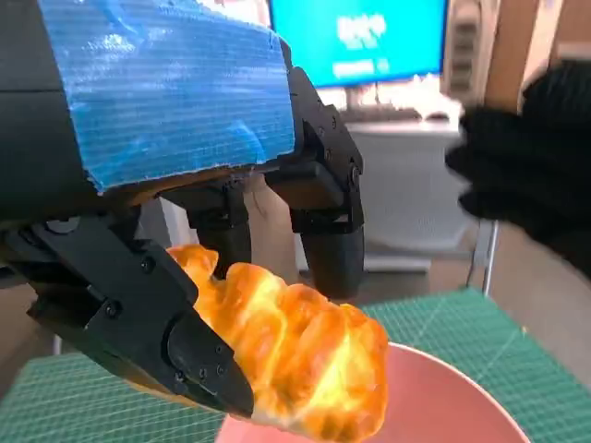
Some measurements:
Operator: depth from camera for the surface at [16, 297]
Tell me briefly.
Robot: The surface at [16, 297] sits 62.0 inches from the camera.
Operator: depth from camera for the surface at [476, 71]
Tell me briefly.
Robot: The surface at [476, 71] sits 154.3 inches from the camera.
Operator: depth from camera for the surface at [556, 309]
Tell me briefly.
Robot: The surface at [556, 309] sits 57.0 inches from the camera.
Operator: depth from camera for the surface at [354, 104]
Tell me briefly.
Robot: The surface at [354, 104] sits 51.7 inches from the camera.
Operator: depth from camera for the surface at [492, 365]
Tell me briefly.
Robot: The surface at [492, 365] sits 15.1 inches from the camera.
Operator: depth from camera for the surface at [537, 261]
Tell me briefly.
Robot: The surface at [537, 261] sits 68.8 inches from the camera.
